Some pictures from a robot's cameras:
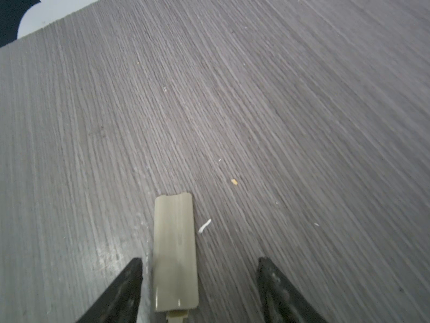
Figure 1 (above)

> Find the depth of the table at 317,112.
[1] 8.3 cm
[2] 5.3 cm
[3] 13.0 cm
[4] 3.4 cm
3
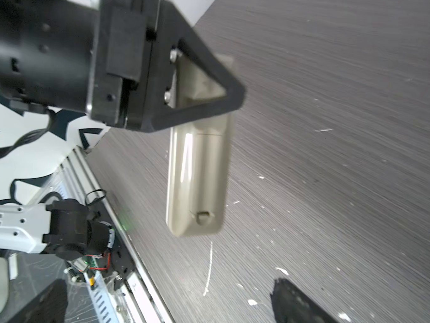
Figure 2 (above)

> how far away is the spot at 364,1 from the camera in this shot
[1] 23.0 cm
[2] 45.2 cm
2
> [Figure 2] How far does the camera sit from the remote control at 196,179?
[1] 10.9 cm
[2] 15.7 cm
2
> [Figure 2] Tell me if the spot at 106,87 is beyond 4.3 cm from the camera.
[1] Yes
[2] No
1
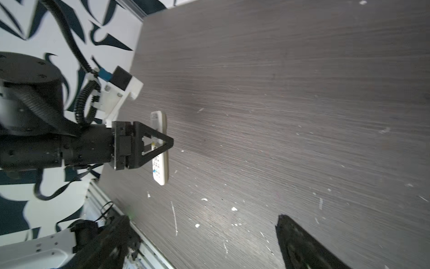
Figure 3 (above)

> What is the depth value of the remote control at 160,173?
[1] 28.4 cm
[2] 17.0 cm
1
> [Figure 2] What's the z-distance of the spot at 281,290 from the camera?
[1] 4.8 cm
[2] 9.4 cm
2
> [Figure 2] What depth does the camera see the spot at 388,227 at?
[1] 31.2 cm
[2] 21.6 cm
1
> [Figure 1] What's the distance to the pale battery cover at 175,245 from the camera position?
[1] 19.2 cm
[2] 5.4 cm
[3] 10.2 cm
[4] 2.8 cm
3
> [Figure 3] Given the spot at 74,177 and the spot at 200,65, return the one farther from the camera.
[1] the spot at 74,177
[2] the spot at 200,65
1
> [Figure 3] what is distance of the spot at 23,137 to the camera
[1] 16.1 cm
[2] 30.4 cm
1
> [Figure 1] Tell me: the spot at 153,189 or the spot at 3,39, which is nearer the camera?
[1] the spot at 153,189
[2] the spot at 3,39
1
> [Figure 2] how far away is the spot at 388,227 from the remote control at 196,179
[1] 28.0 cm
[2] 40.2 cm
1
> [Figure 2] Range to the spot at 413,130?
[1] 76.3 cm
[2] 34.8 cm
2
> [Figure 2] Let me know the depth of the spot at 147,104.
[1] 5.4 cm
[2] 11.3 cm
2
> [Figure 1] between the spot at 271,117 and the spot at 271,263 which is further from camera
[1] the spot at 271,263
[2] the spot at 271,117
2
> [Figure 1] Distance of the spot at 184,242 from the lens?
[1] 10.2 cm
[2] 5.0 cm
1
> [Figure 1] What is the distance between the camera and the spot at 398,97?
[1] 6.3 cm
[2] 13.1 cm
2
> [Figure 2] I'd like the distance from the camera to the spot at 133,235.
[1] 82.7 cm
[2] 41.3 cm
2
